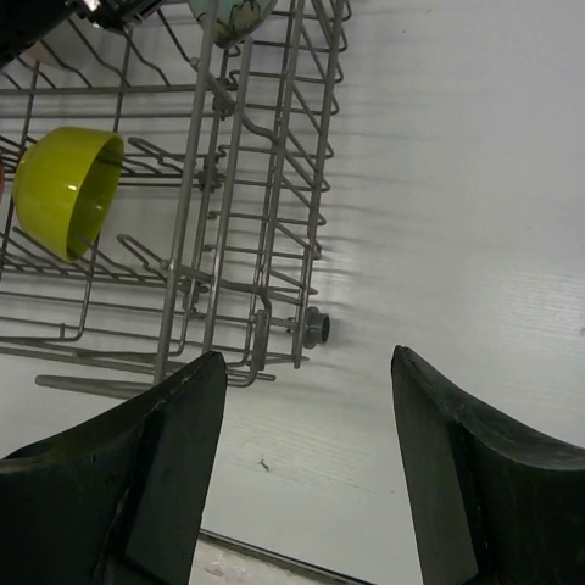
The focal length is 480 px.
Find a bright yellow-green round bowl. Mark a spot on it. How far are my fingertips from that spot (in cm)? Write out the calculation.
Where the fingertips would meet: at (308, 358), depth ≈ 14.9 cm
Bright yellow-green round bowl: at (67, 177), depth ≈ 35.1 cm
Forward = object depth - fingertip depth = 35.1 - 14.9 = 20.2 cm
Right of the fingertips ≈ -18.4 cm
Down from the fingertips ≈ -10.7 cm
Total distance = √(forward² + right² + down²) = √(20.2² + (-18.4)² + (-10.7)²) = 29.3 cm
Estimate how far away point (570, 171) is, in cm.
39.4
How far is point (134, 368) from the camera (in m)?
0.46
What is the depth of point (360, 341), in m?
0.42
